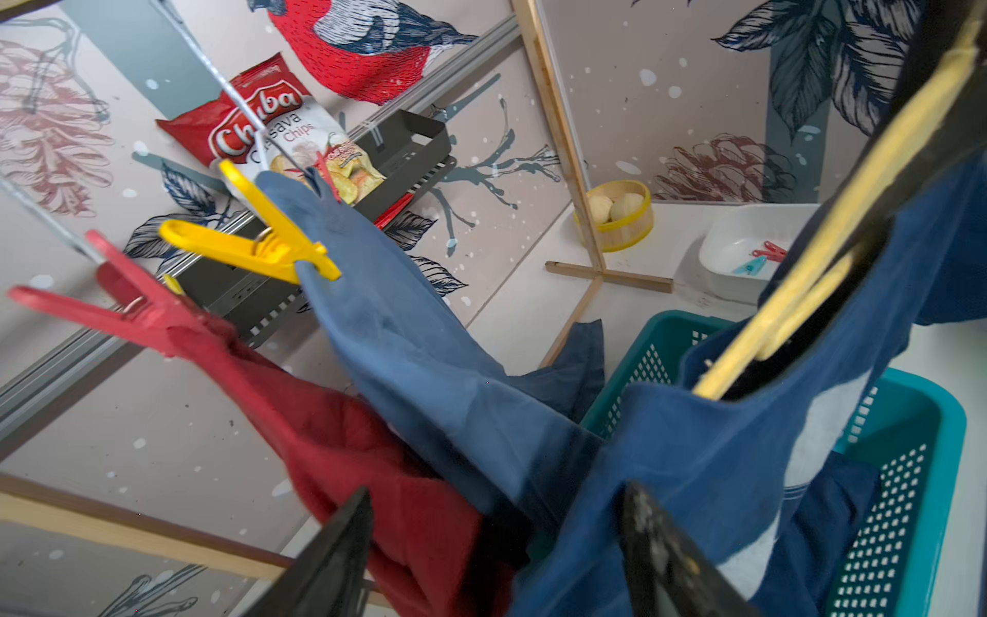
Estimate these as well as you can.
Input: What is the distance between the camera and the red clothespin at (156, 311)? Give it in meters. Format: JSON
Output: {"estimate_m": 0.12}
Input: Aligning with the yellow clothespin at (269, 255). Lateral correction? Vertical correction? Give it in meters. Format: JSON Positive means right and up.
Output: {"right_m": -0.08, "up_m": 0.04}
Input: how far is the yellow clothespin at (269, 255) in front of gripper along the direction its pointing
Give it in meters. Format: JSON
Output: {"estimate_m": 0.06}
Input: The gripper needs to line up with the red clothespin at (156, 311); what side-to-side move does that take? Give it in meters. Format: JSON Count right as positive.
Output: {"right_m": -0.12}
